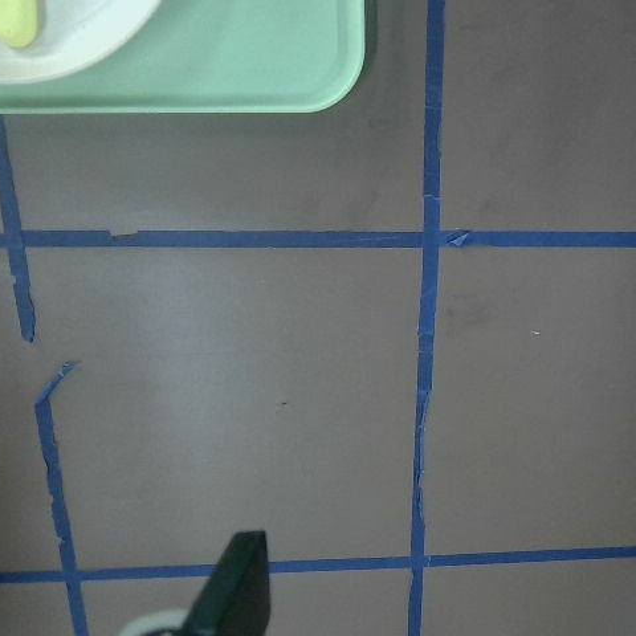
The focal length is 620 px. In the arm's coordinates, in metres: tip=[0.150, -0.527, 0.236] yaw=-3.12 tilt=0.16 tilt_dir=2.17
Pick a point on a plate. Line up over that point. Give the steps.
Plate: pixel (80, 32)
Where the gripper would land: (392, 323)
Offset right in the image ≈ -0.159 m
Offset up in the image ≈ 0.169 m
Image right, in the arm's axes = (cos(yaw), sin(yaw)) = (cos(-3.12), sin(-3.12)) = (-1.000, -0.022)
Image up, in the arm's axes = (-sin(yaw), cos(yaw)) = (0.022, -1.000)
Move = offset right × image right + offset up × image up = -0.159 × (-1.000, -0.022) + 0.169 × (0.022, -1.000) = (0.163, -0.166) m
New position = tip + move = (0.150, -0.527) + (0.163, -0.166) = (0.313, -0.693) m
Distance to move = √(0.163² + (-0.166)²) = 0.233 m
Lined up before the move (within 0.02 m)? 0.233 ≥ 0.02, so no
